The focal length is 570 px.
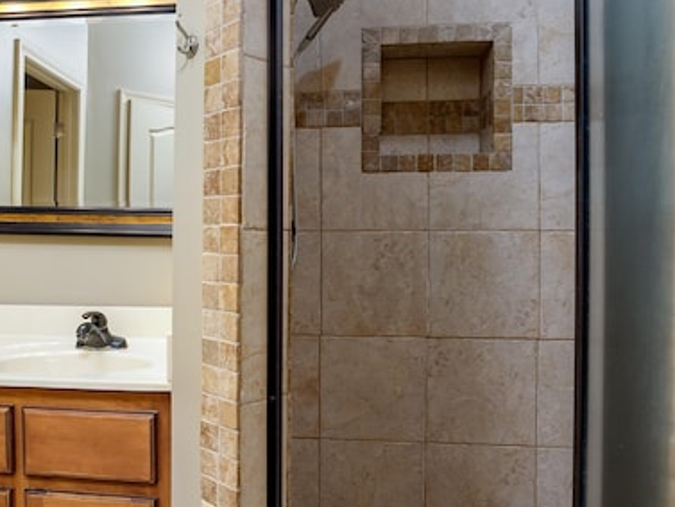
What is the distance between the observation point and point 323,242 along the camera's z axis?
74.8 inches

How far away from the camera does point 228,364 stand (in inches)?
39.3

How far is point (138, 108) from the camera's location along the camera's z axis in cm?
172

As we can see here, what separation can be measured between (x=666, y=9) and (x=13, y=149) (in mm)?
1753

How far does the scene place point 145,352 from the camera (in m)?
1.66

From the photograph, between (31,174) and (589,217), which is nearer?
(589,217)

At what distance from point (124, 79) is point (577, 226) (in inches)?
56.1

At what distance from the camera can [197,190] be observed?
107cm

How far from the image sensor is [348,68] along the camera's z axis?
6.17 ft

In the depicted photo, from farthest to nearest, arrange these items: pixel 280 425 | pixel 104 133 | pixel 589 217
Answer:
1. pixel 104 133
2. pixel 280 425
3. pixel 589 217

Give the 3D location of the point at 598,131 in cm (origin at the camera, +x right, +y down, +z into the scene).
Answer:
(35, -17, 85)

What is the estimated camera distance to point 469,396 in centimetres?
191

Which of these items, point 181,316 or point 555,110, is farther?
point 555,110

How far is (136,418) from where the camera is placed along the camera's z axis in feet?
4.07

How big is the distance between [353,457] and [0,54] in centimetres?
178

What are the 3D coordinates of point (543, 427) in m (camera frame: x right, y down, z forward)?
(0.63, 0.55, 1.91)

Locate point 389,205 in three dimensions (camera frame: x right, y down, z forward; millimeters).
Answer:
(157, -156, 1899)

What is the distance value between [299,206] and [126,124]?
24.5 inches

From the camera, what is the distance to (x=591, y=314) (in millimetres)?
864

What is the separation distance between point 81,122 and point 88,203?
260 millimetres

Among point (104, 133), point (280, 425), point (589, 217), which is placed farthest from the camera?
point (104, 133)

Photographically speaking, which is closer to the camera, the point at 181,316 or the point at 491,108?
the point at 181,316

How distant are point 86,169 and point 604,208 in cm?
149
